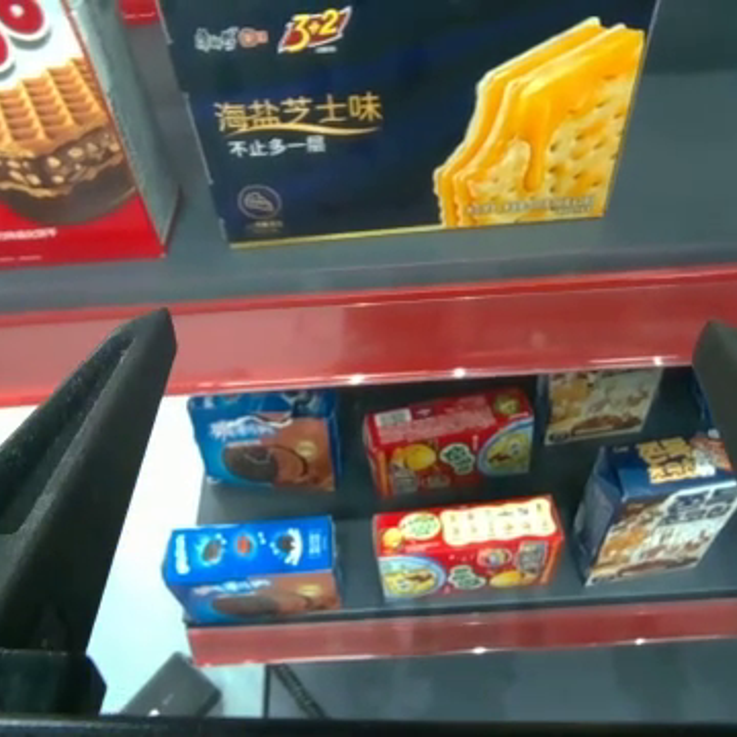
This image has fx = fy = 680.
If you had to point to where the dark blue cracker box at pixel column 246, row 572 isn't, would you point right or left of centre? Right
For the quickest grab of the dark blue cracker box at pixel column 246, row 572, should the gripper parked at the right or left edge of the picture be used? Left
